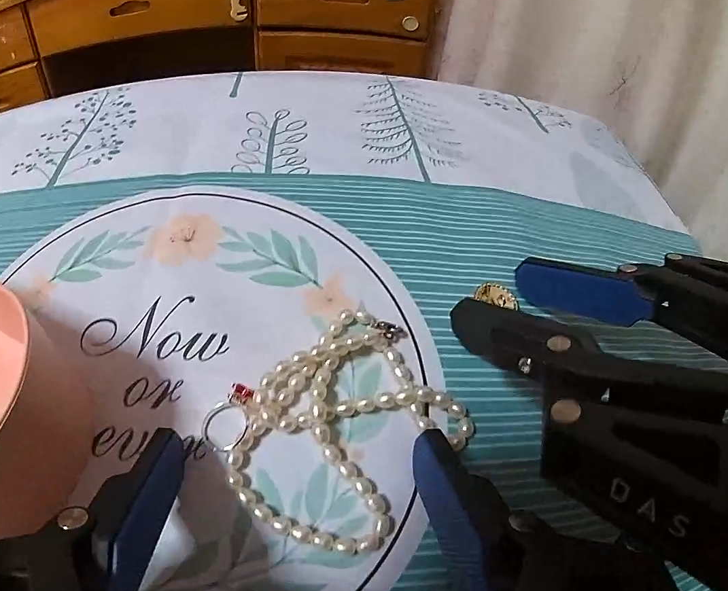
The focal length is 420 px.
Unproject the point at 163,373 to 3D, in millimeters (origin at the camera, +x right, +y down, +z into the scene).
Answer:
(-67, 26, 127)

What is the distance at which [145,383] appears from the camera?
0.406ft

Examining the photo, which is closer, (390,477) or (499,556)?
(499,556)

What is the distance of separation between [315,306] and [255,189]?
73 mm

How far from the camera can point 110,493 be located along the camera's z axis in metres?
0.071

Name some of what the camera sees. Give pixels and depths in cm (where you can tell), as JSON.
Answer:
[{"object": "red stone", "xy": [228, 424], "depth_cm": 12.0}, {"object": "brooch", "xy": [495, 297]}, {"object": "long white pearl necklace", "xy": [322, 422]}]

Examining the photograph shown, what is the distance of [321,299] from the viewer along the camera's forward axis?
0.154 metres

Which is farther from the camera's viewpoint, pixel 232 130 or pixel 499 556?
pixel 232 130

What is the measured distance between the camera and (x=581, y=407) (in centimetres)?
7.9

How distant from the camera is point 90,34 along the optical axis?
0.598m

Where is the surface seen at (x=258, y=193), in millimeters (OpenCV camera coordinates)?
(-48, -49, 188)

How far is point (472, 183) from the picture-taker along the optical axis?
0.704 feet

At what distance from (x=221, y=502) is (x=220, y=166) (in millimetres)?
160

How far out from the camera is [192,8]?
613mm

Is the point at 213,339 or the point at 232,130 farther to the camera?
the point at 232,130

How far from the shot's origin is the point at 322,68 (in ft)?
2.482

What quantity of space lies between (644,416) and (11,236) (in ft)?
0.846

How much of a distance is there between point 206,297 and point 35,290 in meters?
0.082
